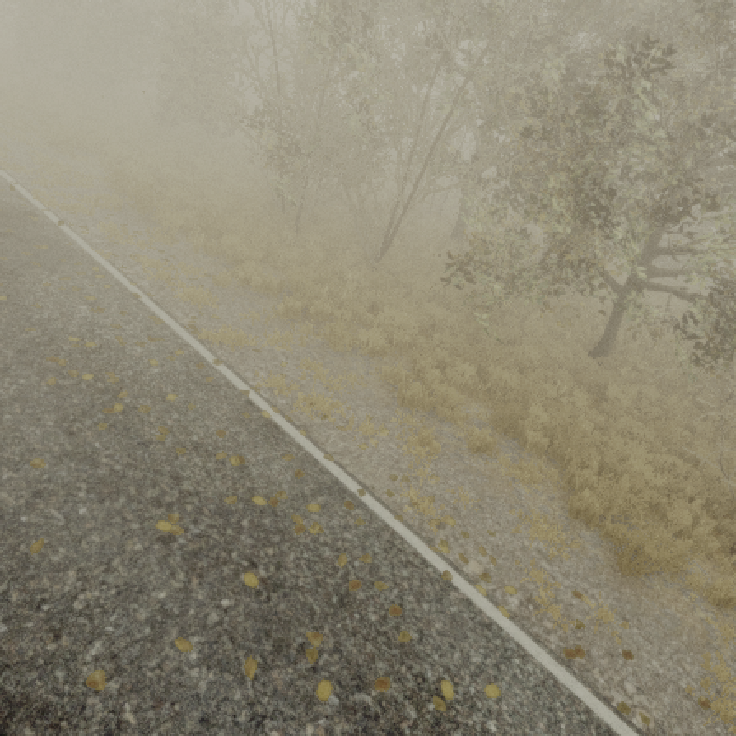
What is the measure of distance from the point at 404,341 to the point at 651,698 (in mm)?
6574

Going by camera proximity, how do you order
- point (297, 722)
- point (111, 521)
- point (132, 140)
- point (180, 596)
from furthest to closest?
point (132, 140)
point (111, 521)
point (180, 596)
point (297, 722)

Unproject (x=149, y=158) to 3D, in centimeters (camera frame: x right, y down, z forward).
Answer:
(-662, -639, 1569)

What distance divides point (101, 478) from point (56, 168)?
11706 mm

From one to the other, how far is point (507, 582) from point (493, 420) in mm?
2992

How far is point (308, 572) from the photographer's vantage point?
5.36 metres

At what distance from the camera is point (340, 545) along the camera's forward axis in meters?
5.74

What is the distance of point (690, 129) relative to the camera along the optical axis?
8.34m

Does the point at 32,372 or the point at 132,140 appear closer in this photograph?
the point at 32,372

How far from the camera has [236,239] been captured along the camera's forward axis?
1141 centimetres

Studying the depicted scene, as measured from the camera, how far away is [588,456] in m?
8.29

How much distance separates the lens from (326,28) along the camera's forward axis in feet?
38.5

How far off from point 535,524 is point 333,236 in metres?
10.5

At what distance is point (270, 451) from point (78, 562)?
2.39 meters

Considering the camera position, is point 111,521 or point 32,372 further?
point 32,372

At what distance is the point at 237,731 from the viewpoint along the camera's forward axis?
4049 millimetres

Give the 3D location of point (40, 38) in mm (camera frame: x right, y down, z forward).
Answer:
(-14355, -14515, 22411)

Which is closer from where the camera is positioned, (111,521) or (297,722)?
(297,722)

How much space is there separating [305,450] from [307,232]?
26.8 feet

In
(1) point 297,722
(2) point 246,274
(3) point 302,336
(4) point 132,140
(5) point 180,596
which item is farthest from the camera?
(4) point 132,140

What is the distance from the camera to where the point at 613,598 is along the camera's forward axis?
6.44m

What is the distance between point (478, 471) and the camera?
7.79 meters

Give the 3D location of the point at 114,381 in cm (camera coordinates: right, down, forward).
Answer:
(-324, 14, 691)
